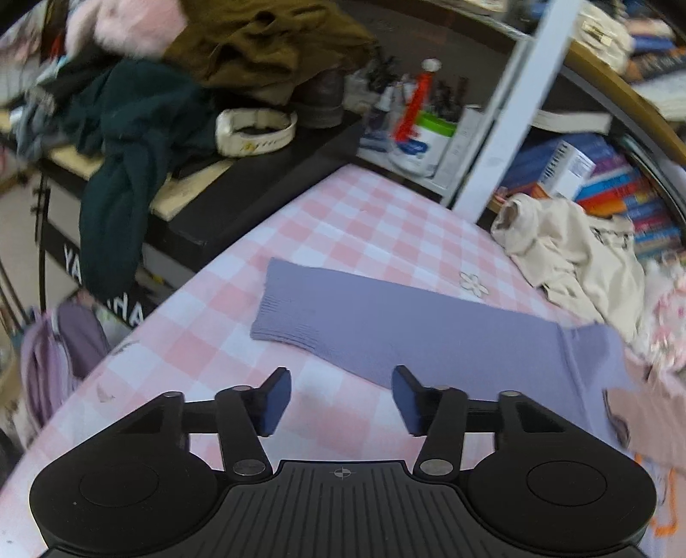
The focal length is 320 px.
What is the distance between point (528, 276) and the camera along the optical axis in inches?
14.78

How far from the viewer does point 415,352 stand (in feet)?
0.756

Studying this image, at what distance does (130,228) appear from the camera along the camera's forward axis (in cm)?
23.1

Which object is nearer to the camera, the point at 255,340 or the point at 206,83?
the point at 255,340

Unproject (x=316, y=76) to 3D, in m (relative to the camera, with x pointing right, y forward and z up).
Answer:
(-0.032, 0.309, 0.257)

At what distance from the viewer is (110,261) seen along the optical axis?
23.7 centimetres

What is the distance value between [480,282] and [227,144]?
1.017ft

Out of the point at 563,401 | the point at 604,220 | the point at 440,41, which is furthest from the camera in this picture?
the point at 440,41

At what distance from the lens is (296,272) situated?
0.251 m

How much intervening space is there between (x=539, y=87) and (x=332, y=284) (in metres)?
0.373

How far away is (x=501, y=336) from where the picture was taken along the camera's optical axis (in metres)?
0.272

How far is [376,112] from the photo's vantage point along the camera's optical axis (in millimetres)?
535

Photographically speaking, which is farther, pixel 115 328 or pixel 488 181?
pixel 115 328

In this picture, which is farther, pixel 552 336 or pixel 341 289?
pixel 552 336

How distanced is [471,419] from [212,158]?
1.086 feet

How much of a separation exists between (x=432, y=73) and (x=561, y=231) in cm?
28.7

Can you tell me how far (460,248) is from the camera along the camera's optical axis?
1.209 ft

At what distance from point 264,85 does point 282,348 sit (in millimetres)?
275

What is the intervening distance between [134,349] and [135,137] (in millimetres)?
199

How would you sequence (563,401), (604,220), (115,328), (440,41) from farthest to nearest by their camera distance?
(115,328)
(440,41)
(604,220)
(563,401)

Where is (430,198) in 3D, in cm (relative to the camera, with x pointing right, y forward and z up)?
(13.8, 48.2, 15.5)

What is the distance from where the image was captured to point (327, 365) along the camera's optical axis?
7.99 inches

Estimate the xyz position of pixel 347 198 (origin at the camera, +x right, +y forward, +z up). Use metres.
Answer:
(0.004, 0.370, 0.116)
